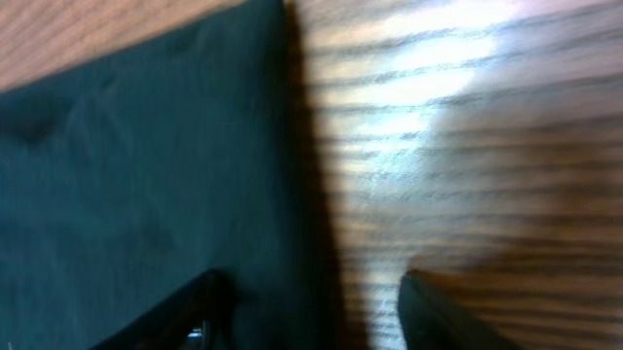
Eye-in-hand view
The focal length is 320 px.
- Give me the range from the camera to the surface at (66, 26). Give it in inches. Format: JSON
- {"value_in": 6.3}
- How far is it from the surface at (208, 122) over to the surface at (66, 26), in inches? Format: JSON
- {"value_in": 4.4}
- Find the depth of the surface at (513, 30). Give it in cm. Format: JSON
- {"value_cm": 7.8}
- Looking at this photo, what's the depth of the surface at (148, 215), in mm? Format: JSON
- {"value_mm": 139}
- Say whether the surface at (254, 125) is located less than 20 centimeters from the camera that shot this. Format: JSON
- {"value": true}
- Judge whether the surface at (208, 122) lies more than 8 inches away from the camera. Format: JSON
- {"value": false}
